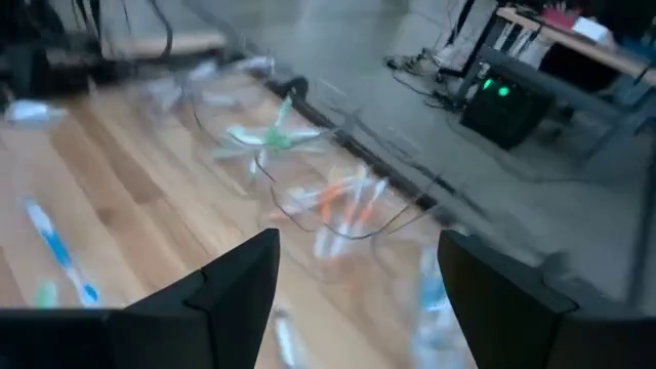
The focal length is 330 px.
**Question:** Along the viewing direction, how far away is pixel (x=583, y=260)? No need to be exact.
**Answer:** Approximately 202 cm

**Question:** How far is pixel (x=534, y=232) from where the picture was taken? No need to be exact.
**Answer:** Approximately 209 cm

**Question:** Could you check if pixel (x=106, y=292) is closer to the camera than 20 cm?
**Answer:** No

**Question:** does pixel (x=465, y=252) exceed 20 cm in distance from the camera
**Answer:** No

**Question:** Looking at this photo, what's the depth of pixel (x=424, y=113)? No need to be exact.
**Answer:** Approximately 289 cm

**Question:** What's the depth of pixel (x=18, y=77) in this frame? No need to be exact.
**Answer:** Approximately 49 cm

